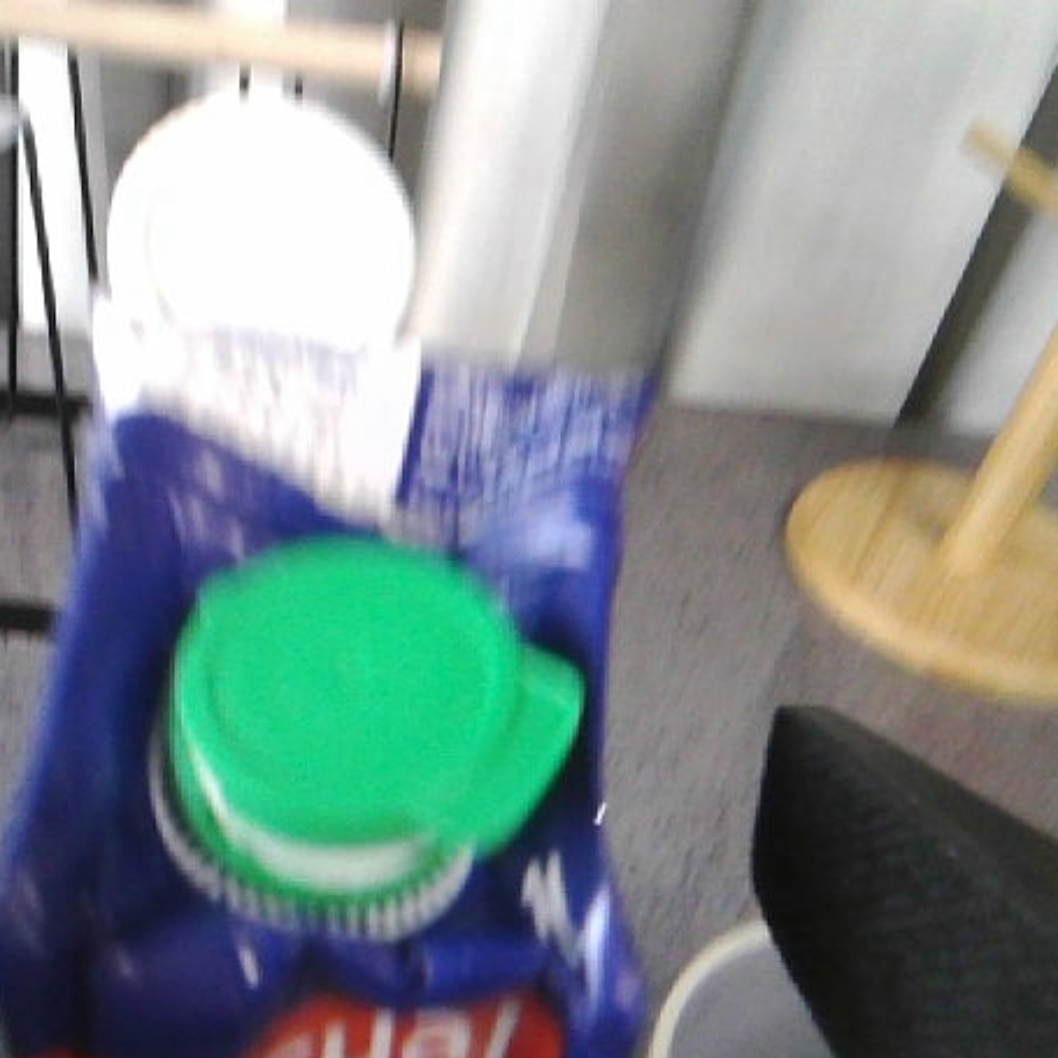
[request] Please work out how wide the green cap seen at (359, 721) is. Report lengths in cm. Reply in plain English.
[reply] The physical width of the green cap seen at (359, 721) comes out to 3.4 cm.
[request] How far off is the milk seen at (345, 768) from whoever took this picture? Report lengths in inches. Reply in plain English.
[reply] The estimated depth of the milk seen at (345, 768) from the camera is 3.7 in.
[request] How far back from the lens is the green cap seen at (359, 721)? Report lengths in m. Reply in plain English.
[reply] The camera is separated from the green cap seen at (359, 721) by 0.098 m.
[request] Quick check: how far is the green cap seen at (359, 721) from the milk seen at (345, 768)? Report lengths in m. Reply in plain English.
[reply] The Euclidean distance from the green cap seen at (359, 721) to the milk seen at (345, 768) measures 0.004 m.
